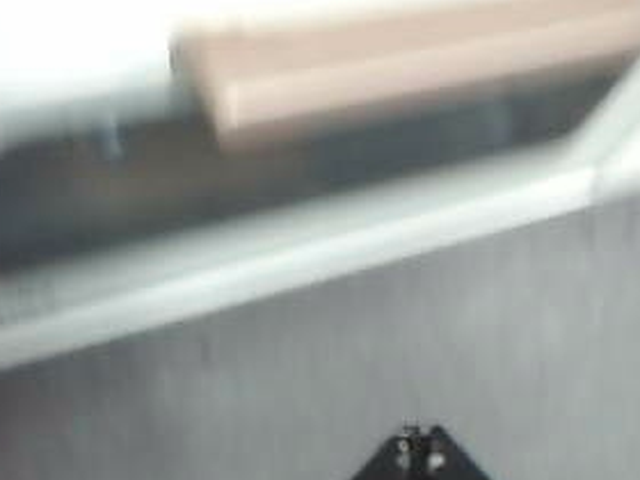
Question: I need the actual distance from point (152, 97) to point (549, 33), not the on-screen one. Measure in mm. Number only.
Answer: 102

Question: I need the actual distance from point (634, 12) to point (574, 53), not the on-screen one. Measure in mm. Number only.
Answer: 29

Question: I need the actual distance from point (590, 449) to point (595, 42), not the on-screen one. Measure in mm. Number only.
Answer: 218

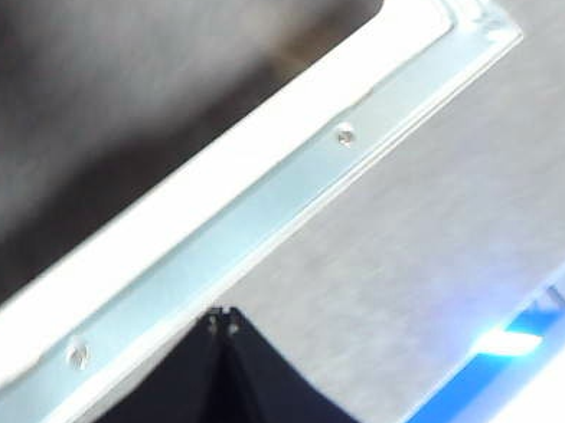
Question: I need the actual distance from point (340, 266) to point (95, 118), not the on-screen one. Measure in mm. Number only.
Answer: 121

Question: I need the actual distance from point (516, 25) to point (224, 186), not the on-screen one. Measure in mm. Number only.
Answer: 174

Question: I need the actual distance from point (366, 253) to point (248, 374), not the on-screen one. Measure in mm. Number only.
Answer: 196

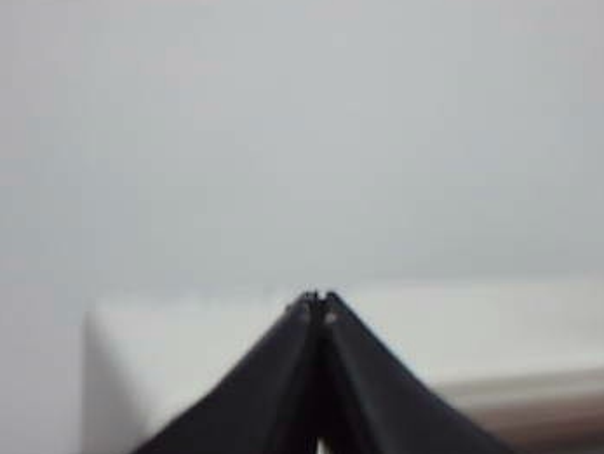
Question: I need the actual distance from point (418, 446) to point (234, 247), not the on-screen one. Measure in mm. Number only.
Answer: 705

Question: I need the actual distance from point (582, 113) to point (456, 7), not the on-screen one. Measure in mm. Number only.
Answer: 203

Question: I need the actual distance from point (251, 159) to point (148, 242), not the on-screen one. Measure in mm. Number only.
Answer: 129

